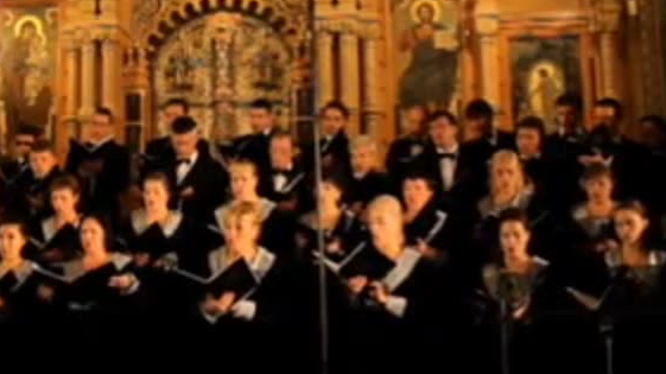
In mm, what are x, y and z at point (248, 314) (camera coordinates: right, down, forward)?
(-395, 588, 5418)

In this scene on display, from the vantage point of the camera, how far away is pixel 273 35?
465 inches

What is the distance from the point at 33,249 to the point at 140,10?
596 centimetres

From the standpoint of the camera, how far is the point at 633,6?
1098cm

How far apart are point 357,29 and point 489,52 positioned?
4.21 feet

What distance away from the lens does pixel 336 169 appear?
740 cm

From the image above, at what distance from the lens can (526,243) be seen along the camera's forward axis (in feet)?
18.1

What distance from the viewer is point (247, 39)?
38.7 feet

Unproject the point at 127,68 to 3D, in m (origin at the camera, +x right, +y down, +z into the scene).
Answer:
(-2.09, -1.21, 11.61)

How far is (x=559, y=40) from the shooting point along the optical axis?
11.5 m

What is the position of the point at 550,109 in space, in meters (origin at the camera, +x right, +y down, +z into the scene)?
(2.10, -0.76, 11.51)

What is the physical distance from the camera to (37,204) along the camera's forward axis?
7044 mm

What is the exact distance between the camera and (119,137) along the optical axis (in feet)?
36.9

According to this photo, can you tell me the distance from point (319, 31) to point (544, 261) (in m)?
5.96

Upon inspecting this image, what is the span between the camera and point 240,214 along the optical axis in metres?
5.78

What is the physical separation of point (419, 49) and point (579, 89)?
1577 millimetres
